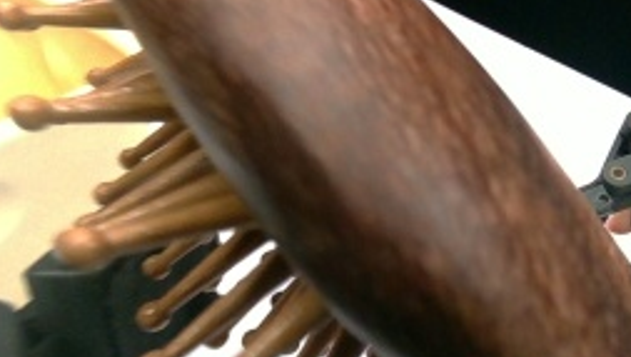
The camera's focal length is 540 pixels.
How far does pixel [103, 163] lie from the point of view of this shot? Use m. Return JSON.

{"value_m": 0.175}

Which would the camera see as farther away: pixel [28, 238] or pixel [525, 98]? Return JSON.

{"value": "pixel [525, 98]"}

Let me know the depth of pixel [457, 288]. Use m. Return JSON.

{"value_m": 0.061}

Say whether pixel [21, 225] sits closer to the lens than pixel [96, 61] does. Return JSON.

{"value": true}

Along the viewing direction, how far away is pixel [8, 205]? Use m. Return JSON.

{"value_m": 0.155}

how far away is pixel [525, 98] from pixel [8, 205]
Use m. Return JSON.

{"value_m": 0.353}

